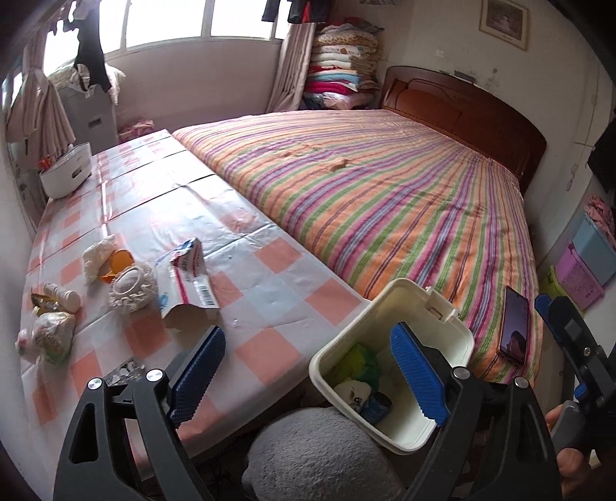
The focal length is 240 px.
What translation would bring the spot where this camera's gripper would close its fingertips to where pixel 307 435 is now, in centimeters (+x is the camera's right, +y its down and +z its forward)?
(0.0, 12.4, 4.4)

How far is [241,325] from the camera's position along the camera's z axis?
27.0 centimetres

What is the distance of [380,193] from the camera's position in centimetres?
53.5

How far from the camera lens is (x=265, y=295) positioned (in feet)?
1.00

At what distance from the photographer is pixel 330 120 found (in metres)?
1.08

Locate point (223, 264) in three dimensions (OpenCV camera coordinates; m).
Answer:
(-0.123, 0.004, 0.332)

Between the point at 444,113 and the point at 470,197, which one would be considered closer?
the point at 470,197

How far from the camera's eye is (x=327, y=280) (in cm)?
33.4

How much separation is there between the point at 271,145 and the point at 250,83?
1.96 meters

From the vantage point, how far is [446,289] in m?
0.36

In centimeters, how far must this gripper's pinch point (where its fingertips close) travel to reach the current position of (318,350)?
14.6

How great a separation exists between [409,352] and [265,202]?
1.601ft

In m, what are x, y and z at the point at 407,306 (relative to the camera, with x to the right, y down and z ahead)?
(0.162, 0.073, 0.355)

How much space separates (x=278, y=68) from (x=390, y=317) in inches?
104.44

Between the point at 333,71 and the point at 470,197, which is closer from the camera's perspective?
the point at 470,197

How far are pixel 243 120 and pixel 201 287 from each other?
0.96m

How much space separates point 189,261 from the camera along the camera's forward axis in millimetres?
289

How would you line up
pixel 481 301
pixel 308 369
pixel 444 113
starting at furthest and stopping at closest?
pixel 444 113 > pixel 481 301 > pixel 308 369

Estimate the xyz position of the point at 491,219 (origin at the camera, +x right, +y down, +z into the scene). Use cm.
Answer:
(59.9, -13.9, 59.1)

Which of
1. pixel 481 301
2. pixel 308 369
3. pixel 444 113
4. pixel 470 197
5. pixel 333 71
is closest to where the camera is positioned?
pixel 308 369

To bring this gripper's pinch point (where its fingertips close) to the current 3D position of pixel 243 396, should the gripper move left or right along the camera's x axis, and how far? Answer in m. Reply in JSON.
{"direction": "left", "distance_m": 0.066}

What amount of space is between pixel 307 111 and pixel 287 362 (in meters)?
1.44

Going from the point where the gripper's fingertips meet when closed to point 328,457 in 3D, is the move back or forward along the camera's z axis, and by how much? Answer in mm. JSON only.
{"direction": "forward", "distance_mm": 21}

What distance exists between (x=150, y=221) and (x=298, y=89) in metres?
2.34

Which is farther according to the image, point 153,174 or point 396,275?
point 153,174

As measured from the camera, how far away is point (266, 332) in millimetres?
268

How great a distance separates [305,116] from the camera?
1.11 m
